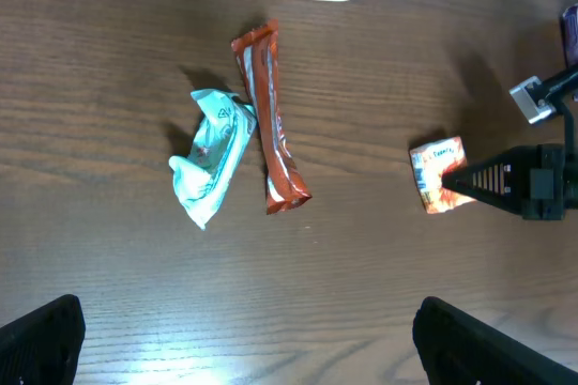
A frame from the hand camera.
Prompt: Going from the top of the image toward the bottom, which do you get to later: the small orange packet located at 255,47 or the teal wrapper located at 204,170?
Response: the teal wrapper

Prompt: Reading the image from its top edge downward, does the teal wrapper located at 204,170 come after the small orange packet located at 255,47?
Response: yes

